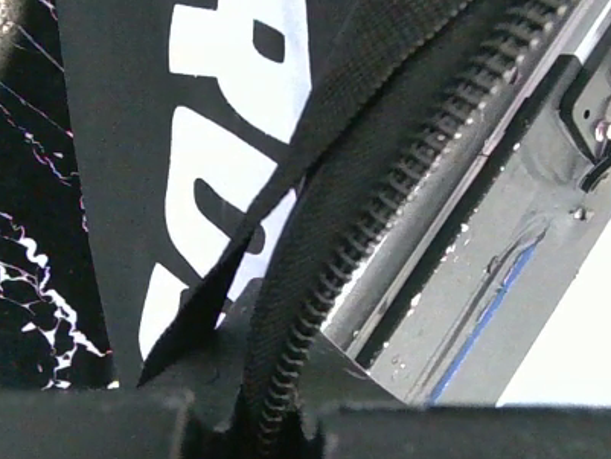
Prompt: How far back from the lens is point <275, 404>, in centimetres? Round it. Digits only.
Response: 7

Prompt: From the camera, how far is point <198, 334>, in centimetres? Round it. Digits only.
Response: 10

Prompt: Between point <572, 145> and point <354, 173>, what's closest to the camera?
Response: point <354, 173>

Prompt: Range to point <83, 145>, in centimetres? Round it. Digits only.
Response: 20

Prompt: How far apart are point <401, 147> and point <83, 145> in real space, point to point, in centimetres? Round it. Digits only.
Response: 17

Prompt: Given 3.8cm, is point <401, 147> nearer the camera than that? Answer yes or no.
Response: No.

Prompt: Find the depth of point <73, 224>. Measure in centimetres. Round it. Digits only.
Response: 22

